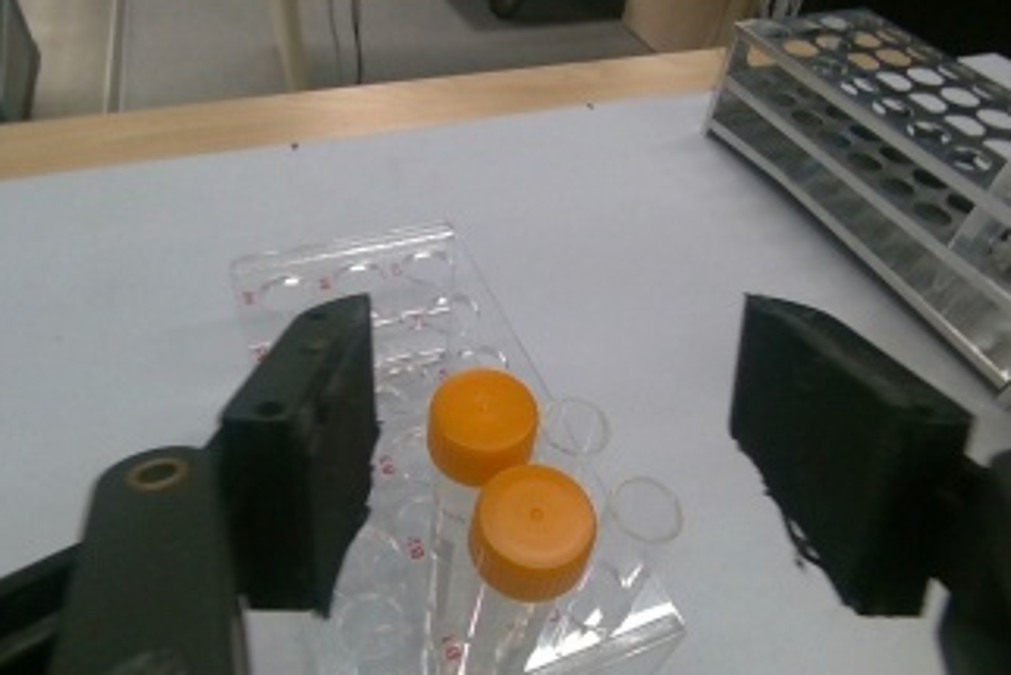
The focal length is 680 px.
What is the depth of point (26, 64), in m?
1.584
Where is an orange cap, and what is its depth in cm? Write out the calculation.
Position in the image: (535, 519)
Edge pixels: (511, 594), (553, 469)
Size in pixels = sqrt((553 - 511)^2 + (594 - 469)^2) = 132 px
True size ≈ 2.2 cm
Depth = focal length * true size / size in pixels = 680 * 2.2 / 132 = 11.3 cm
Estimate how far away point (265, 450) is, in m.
0.071
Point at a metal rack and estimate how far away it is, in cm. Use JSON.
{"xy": [877, 124], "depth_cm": 32.8}
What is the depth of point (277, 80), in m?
1.878
